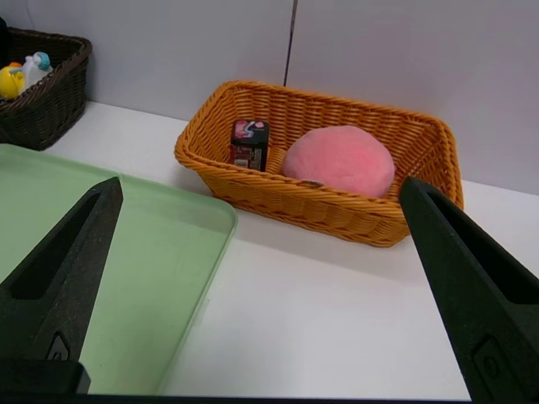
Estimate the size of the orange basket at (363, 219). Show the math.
Physical size ≈ 28.9 cm
Edge pixels: (182, 133), (462, 193)
Size in pixels = sqrt((462 - 182)^2 + (193 - 133)^2) = 286 px
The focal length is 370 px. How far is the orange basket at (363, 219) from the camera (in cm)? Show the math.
Depth = focal length * physical size / size in pixels = 370 * 28.9 / 286 = 37.4 cm
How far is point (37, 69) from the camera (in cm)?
52.4
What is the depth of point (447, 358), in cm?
32.1
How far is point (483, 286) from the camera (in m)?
0.082
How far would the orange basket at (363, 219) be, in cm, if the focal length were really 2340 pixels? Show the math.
Depth = focal length * physical size / size in pixels = 2340 * 28.9 / 286 = 236.5 cm
